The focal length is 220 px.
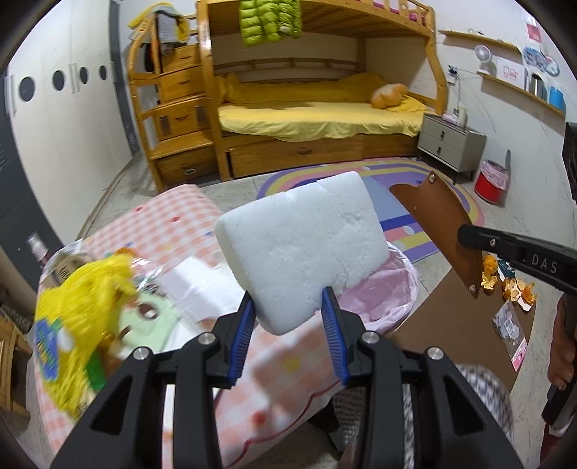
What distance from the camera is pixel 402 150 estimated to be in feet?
4.907

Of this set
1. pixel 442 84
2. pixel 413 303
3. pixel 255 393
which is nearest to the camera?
pixel 255 393

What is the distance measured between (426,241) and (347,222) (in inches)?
37.36

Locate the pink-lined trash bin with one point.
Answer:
(378,299)

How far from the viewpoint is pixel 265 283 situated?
0.103 m

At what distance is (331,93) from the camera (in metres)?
1.852

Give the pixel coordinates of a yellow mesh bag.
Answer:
[76,299]

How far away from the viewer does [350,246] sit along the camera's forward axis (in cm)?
12.9

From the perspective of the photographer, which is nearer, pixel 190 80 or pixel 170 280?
pixel 170 280

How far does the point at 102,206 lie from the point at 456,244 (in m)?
1.969

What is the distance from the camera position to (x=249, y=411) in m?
0.146

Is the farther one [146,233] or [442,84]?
[442,84]

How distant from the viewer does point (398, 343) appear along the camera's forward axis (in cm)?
29.7

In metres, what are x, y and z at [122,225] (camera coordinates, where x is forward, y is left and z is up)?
(0.351, 0.327, 0.037)

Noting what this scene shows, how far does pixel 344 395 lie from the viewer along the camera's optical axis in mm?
287

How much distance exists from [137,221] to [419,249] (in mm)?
986

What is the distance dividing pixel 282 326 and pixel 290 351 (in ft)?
0.337

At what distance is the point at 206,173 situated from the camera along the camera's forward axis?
4.463 feet

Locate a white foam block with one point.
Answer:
[303,248]

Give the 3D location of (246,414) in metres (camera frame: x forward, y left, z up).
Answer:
(0.143, 0.034, -0.143)
